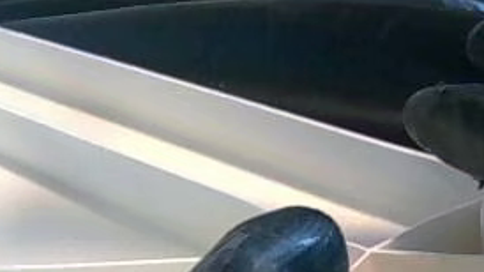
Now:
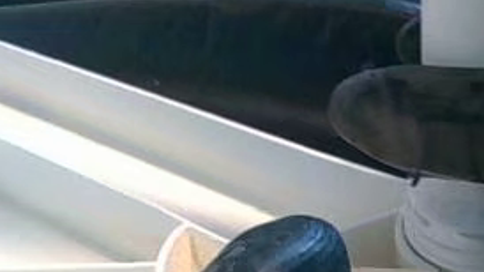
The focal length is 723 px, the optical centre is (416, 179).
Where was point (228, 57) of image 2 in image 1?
[289, 57]
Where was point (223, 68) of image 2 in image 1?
[285, 68]
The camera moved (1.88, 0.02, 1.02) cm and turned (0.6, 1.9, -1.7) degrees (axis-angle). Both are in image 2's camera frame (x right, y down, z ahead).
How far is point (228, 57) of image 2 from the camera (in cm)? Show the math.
Same point in image 1: (289, 57)
Lens distortion: small
Corrected for the turn = (289, 57) rotated by (-0.6, -1.9, 1.7) degrees = (268, 60)
Shift in x = 268 - 228 = 40 px
Pixels from centre = 268 - 416 = -148 px
Depth = (focal length * move right - pixels from centre * move ahead) / shift = (723 * 1.88 - (-148) * 1.02) / 40 = (1359.24 - (-150.96)) / 40 = 1510.2 / 40 = 37.8 cm
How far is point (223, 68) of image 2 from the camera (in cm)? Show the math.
Same point in image 1: (285, 68)
Lens distortion: small
Corrected for the turn = (285, 68) rotated by (-0.6, -1.9, 1.7) degrees = (264, 71)
Shift in x = 264 - 223 = 41 px
Pixels from centre = 264 - 416 = -152 px
Depth = (focal length * move right - pixels from centre * move ahead) / shift = (723 * 1.88 - (-152) * 1.02) / 41 = (1359.24 - (-155.04)) / 41 = 1514.28 / 41 = 36.9 cm
